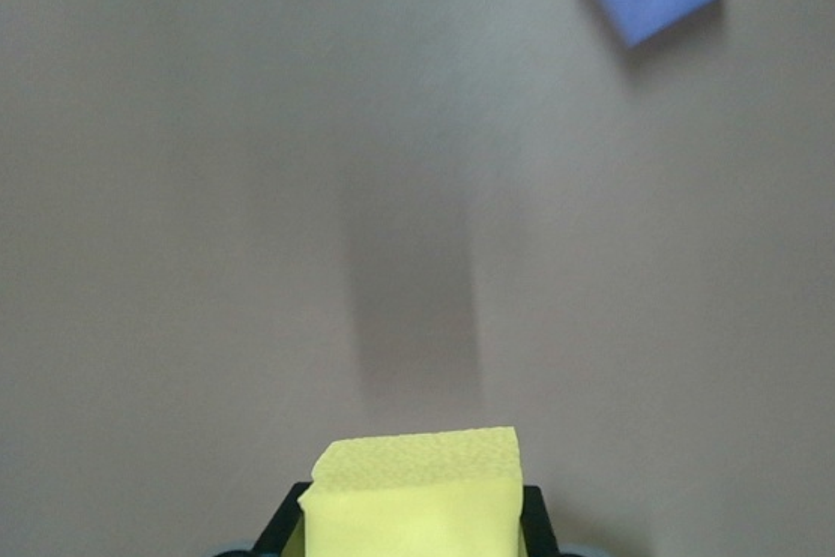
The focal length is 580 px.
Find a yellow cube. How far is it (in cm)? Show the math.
Position in the image: (409, 551)
Edge pixels: (305, 548), (523, 548)
Apparent size = 523 - 305 = 218 px
True size ~ 5.1 cm
Depth = focal length * true size / apparent size = 580 * 5.1 / 218 = 13.6 cm
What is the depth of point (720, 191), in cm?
31.4
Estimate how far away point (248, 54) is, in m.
0.326
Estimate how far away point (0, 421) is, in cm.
32.9
